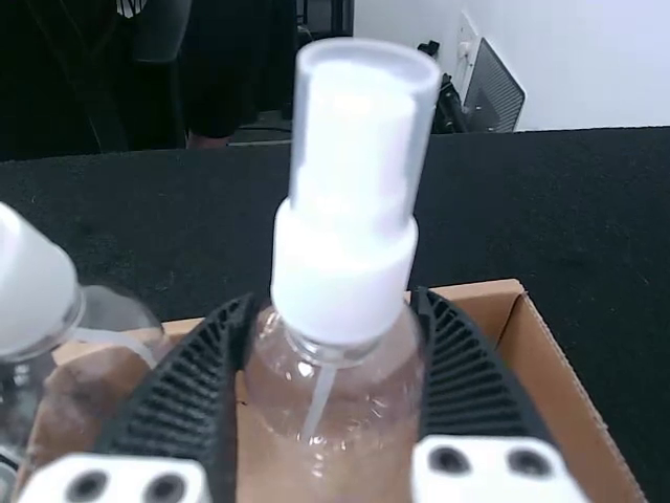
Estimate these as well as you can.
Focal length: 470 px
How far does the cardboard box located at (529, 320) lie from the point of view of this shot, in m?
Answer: 0.208 m
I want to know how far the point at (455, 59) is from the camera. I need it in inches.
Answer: 55.1 in
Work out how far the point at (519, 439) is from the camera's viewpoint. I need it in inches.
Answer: 3.3 in
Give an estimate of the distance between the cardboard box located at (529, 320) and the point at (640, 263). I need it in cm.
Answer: 9.2 cm
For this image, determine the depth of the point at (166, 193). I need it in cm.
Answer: 28.8 cm
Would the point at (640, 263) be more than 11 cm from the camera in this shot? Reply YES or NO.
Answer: YES
